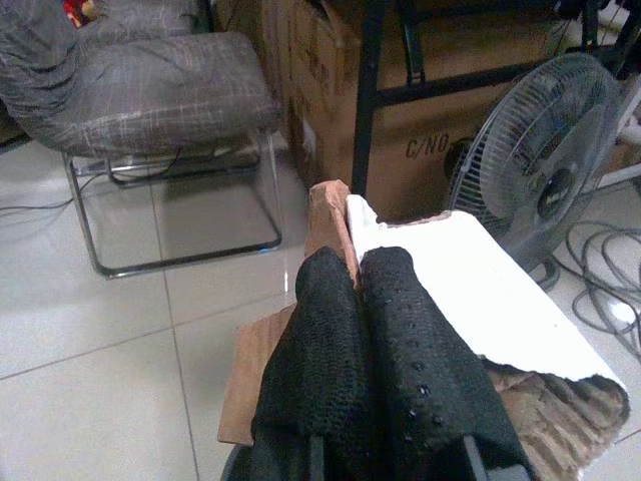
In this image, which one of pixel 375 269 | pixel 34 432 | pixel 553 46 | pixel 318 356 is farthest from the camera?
pixel 553 46

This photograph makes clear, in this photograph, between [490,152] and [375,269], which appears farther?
[490,152]

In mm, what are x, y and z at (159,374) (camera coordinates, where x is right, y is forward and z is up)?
(-358, 872, -289)

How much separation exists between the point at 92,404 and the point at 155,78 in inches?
27.43

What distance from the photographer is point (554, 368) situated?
0.097 meters

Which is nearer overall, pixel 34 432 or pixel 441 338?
pixel 441 338

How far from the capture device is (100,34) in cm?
104.8

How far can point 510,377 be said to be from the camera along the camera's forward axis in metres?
0.094

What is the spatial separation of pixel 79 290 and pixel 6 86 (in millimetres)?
512

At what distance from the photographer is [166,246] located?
1103 mm

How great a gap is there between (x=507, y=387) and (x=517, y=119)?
2.317ft

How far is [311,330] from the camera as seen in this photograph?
66 millimetres

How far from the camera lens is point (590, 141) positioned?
2.634 ft

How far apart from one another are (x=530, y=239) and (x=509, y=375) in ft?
2.683

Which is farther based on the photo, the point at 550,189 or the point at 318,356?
the point at 550,189

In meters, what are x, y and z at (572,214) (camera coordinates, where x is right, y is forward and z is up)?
(0.543, 0.882, 0.057)

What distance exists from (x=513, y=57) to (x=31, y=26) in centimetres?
99.5

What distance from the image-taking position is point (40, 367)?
0.874 metres

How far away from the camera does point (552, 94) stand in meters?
0.706

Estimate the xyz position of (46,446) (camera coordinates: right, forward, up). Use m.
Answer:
(-0.538, 0.775, -0.397)

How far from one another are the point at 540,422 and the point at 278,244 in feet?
3.352

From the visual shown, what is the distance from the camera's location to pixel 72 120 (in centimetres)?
75.0

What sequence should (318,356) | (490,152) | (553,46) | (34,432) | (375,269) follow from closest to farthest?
(318,356)
(375,269)
(490,152)
(34,432)
(553,46)
